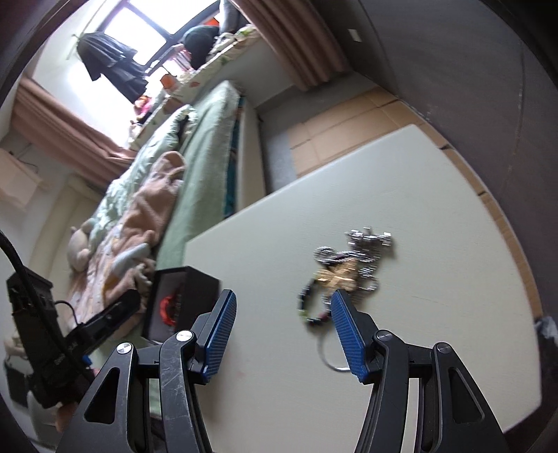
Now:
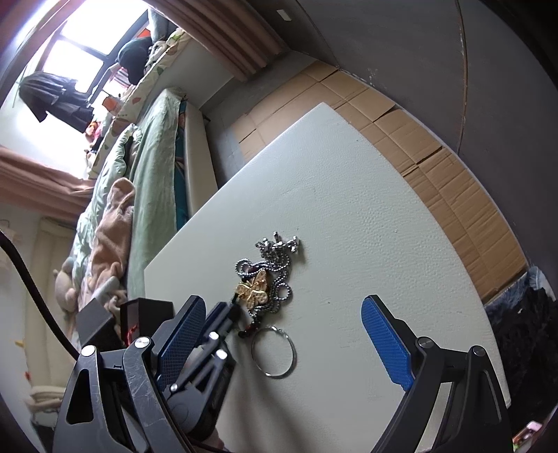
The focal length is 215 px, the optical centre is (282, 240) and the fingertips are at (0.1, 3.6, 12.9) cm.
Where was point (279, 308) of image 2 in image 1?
[361, 299]
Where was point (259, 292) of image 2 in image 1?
[345, 279]
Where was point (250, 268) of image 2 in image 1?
[336, 256]
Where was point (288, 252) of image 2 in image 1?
[379, 246]
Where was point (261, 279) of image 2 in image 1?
[351, 267]
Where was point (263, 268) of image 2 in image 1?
[352, 257]
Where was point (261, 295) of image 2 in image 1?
[347, 282]
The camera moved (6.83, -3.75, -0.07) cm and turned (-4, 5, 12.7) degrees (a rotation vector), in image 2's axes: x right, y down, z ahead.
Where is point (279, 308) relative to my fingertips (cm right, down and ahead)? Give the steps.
Same point in image 1: (361, 299)
Lens distortion: too large to triangulate
Estimated depth ≈ 19.1 cm
Right of the camera ≈ -0.2 cm
Down from the camera ≈ 6.3 cm
From the fingertips = (right, down, depth) − fingertips = (-0.2, 6.3, 19.1) − (0.1, 3.6, 12.9) = (-0.3, 2.7, 6.2) cm
Between the fingers? no
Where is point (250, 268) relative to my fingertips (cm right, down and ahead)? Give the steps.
Same point in image 1: (336, 256)
Lens distortion: small
Without the rotation = (336, 256) rotated by (4, -5, -12.7) degrees = (317, 231)
Disparity in x = 317 − 250 = 67 px
Pixels from centre = 317 − 282 = 35 px
Depth = (focal length × move right − pixels from centre × move ahead) ÷ disparity = (215 × 6.83 − 35 × (-0.07)) ÷ 67 = (1468.45 − (-2.45)) ÷ 67 = 1470.9 ÷ 67 = 22.0 cm
Right of the camera = (x − centre x) × depth ÷ focal length = (250 − 282) × 22.0 ÷ 215 = -3.3 cm
Down from the camera = (y − centre y) × depth ÷ focal length = (268 − 240) × 22.0 ÷ 215 = 2.9 cm
From the fingertips = (right, down, depth) − fingertips = (-3.3, 2.9, 22.0) − (0.1, 3.6, 12.9) = (-3.4, -0.7, 9.1) cm
Between the fingers? no
